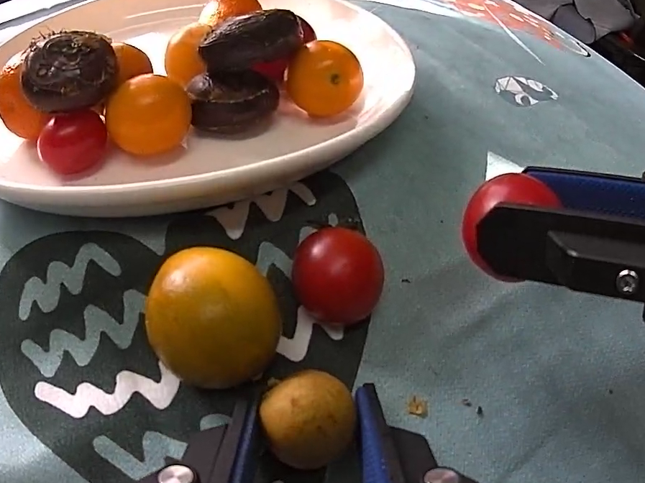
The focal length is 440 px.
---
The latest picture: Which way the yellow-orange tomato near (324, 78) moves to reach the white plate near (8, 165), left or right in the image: left.
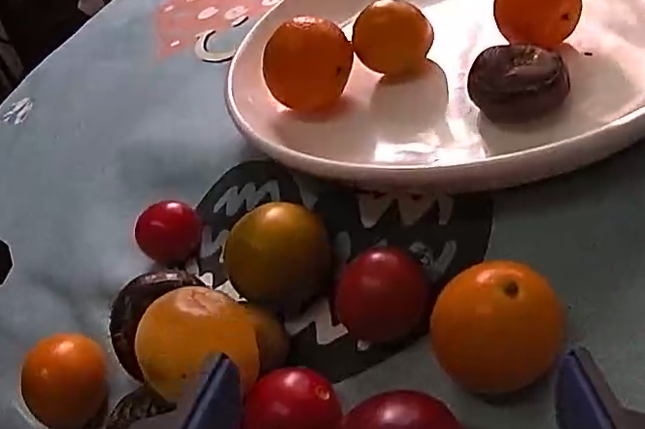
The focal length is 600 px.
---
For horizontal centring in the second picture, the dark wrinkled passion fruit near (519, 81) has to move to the left.
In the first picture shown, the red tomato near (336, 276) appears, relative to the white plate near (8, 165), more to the right.
